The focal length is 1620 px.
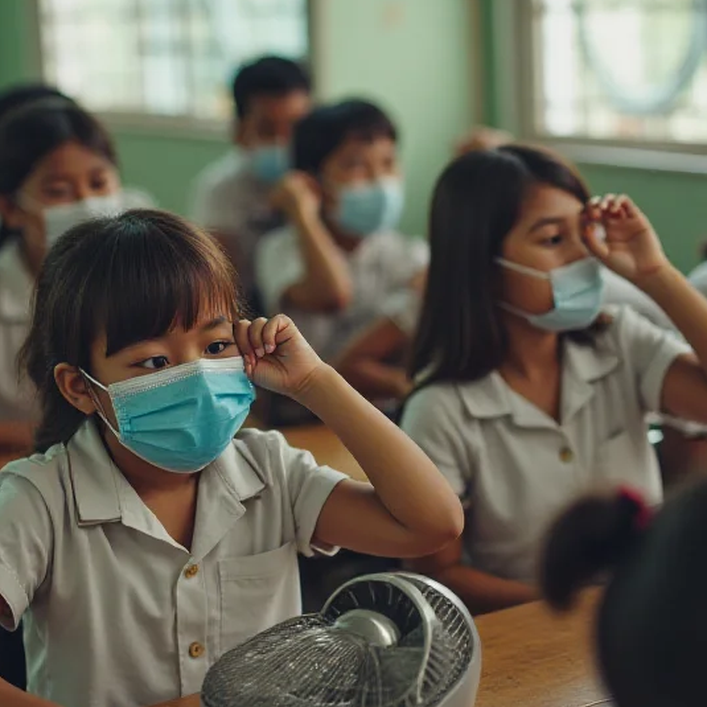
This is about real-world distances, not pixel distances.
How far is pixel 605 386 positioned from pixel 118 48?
562 cm

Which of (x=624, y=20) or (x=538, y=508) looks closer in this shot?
(x=538, y=508)

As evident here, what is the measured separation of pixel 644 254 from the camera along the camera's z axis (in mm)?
2303

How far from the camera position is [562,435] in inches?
91.3

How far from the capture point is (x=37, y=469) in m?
1.77

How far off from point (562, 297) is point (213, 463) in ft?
2.24

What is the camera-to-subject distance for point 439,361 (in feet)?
7.69

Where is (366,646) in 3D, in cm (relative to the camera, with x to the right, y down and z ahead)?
(1, 27, 145)

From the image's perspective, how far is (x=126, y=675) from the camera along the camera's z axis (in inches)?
71.4

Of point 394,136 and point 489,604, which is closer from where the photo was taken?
point 489,604

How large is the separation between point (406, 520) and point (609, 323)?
772mm

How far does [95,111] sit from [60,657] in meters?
6.17

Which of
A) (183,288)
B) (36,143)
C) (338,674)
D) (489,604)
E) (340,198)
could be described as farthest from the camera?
(340,198)

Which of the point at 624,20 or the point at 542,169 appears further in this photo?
the point at 624,20

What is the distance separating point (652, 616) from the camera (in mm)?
908

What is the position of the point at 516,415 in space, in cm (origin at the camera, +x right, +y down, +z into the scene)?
(23, 9, 230)

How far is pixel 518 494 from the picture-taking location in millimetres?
2309

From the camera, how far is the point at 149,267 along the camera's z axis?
1.72 metres

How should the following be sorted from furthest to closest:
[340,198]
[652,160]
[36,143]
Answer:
1. [652,160]
2. [340,198]
3. [36,143]

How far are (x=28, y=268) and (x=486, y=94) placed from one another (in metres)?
2.78

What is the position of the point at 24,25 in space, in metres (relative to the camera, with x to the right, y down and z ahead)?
(-1.62, -1.62, 7.99)

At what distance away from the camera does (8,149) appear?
3.18m

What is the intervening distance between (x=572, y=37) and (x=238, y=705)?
13.7ft
